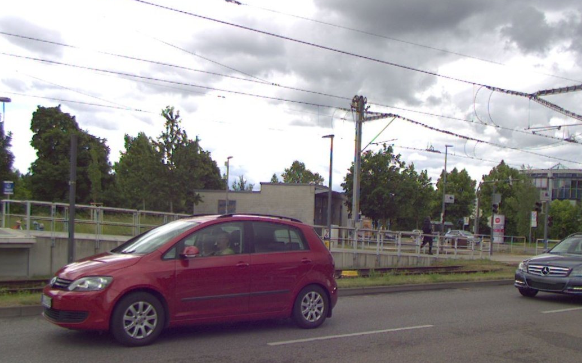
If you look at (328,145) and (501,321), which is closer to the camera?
(501,321)

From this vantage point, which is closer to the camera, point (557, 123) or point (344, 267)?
point (344, 267)

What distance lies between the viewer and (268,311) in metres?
7.45

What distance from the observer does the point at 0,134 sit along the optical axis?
141ft

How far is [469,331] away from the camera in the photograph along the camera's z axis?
7702 mm

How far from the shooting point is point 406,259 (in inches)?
906

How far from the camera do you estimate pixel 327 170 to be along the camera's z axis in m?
20.3

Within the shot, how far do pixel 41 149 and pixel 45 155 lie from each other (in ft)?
3.92

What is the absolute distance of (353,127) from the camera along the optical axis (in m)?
32.2

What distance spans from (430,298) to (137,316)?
658 cm

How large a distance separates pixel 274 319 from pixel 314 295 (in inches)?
26.9

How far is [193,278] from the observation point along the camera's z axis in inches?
266

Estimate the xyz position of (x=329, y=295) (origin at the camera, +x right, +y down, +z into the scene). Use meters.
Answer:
(0.56, 1.62, 8.13)

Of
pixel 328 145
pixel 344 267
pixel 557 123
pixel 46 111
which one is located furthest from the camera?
pixel 46 111

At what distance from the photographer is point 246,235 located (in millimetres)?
8550

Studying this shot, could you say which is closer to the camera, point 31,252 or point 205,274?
point 205,274

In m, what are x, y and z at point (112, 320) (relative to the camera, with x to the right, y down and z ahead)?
(-2.52, 1.87, 7.60)

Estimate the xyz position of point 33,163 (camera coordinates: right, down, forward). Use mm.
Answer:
(-18556, -1219, 39480)

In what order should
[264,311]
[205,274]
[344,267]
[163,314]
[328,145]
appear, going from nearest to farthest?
[163,314] → [205,274] → [264,311] → [344,267] → [328,145]

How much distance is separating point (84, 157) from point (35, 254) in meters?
27.1

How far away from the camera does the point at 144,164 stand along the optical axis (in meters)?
33.8

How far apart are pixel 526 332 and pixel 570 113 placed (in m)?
17.7

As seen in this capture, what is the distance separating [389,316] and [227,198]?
98.0ft
